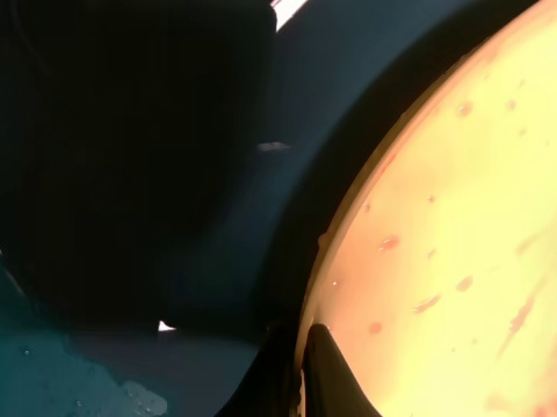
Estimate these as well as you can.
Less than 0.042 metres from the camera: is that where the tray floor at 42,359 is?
no
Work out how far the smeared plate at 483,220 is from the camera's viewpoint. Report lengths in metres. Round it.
The smeared plate at 483,220 sits about 0.09 metres away.
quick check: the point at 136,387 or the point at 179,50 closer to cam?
The point at 179,50.
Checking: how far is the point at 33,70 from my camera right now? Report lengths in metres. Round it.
About 0.07 metres from the camera.
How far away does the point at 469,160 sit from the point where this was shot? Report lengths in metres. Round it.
About 0.09 metres from the camera.
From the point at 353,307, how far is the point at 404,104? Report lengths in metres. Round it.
I'd say 0.05 metres.
